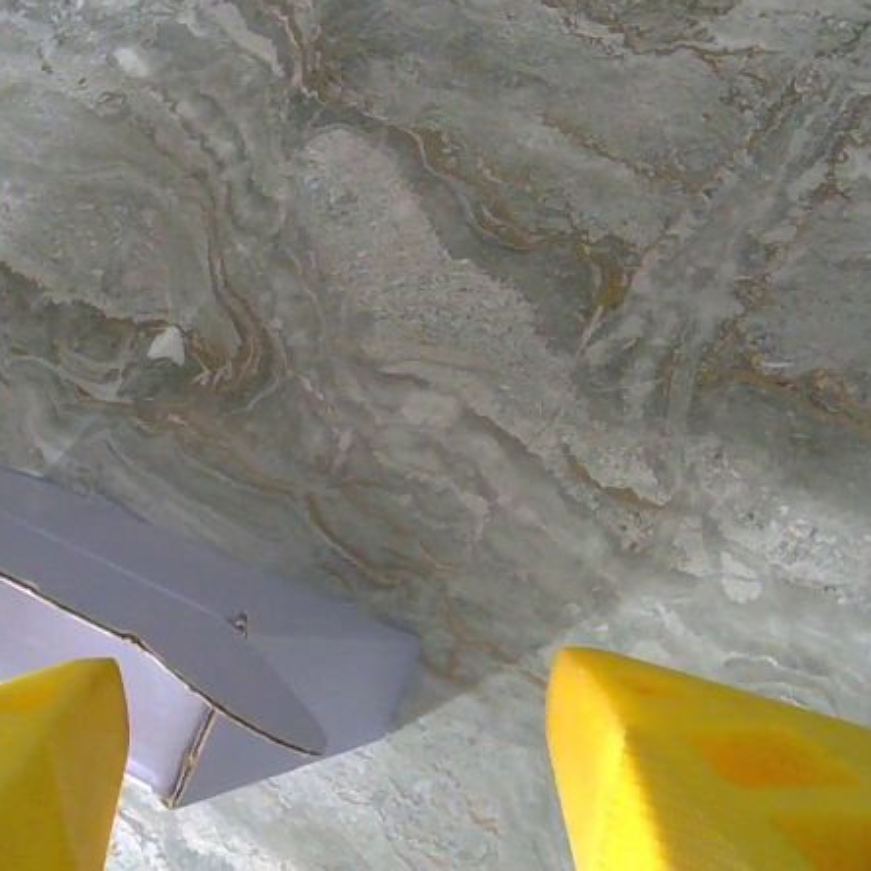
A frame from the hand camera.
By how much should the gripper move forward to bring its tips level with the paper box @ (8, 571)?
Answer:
2.8 inches
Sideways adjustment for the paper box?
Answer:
left 2.9 inches
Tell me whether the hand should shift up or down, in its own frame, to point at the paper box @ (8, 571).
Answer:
down
